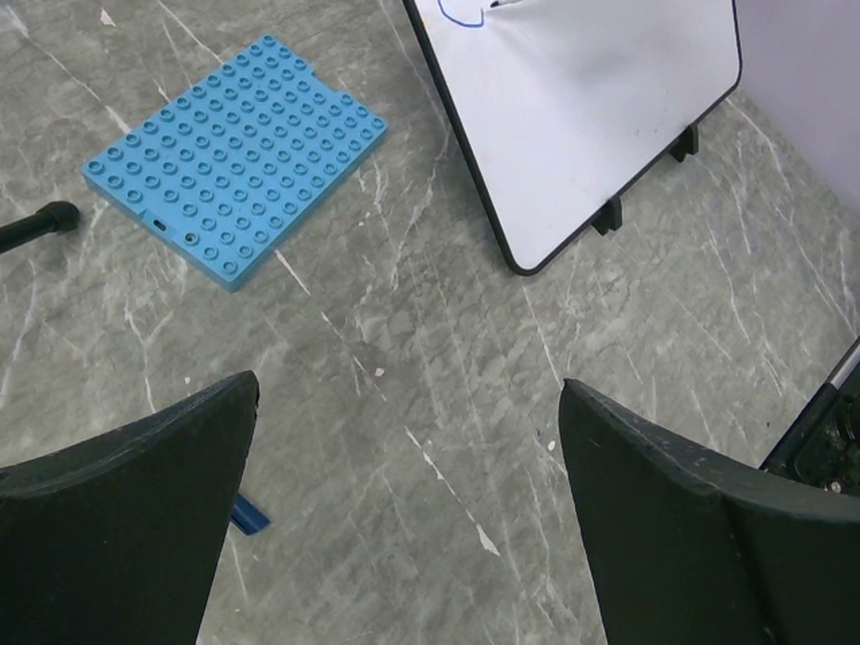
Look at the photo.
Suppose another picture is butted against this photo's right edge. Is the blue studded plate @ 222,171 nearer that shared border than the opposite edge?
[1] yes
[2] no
2
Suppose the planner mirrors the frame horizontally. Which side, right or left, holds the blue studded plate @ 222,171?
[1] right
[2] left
1
